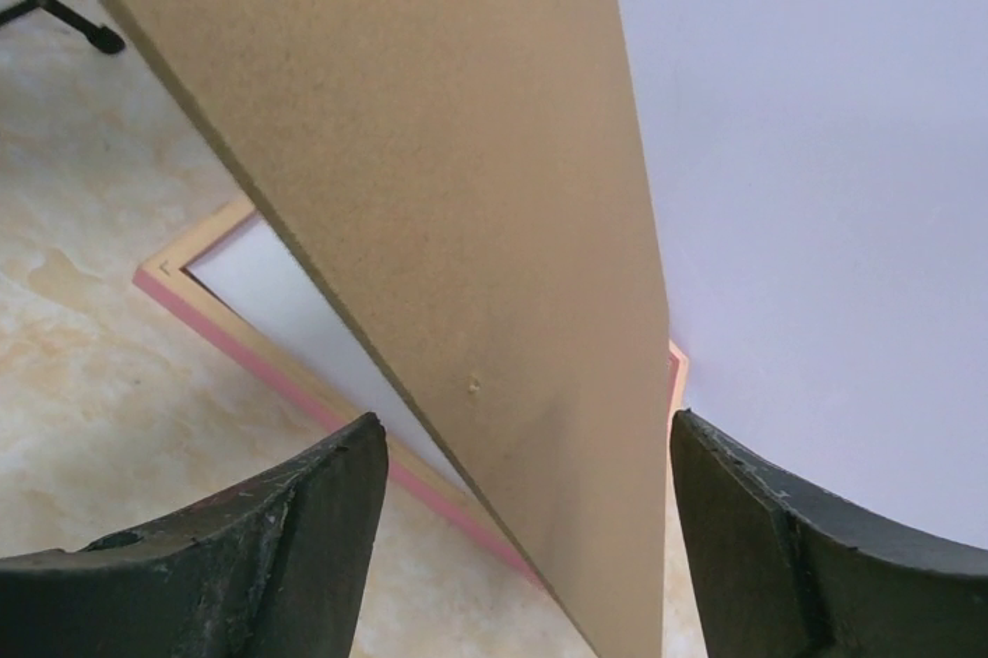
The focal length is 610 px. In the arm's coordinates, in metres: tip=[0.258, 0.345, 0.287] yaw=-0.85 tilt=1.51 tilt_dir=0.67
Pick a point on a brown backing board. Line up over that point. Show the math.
Brown backing board: pixel (418, 125)
Going straight down, the gripper lands at: (528, 422)
Error right in the image: about -0.059 m
Error up in the image: about 0.019 m
Image right, in the arm's axes = (cos(yaw), sin(yaw)) = (cos(-0.85), sin(-0.85)) = (0.660, -0.751)
Image up, in the arm's axes = (-sin(yaw), cos(yaw)) = (0.751, 0.660)
Move = error right * image right + error up * image up = -0.059 * (0.660, -0.751) + 0.019 * (0.751, 0.660) = (-0.025, 0.057) m
New position = tip + move = (0.258, 0.345) + (-0.025, 0.057) = (0.233, 0.402) m
Length of the move = sqrt((-0.025)^2 + 0.057^2) = 0.062 m
Lined up already (within 0.02 m)? 0.062 >= 0.02, so no
